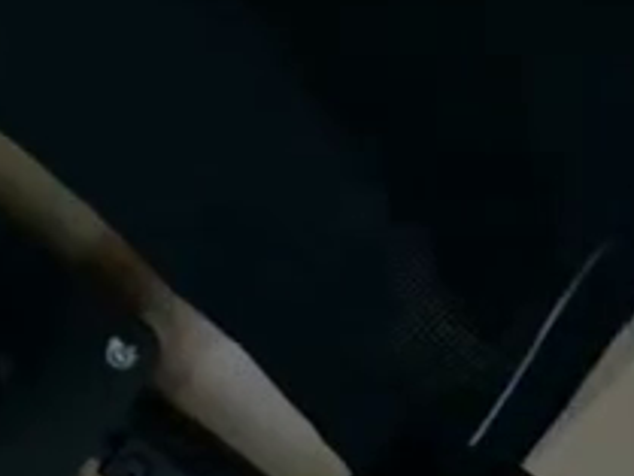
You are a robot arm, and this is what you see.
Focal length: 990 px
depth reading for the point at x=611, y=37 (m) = 0.24
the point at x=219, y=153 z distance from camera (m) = 0.26
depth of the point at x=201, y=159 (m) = 0.26
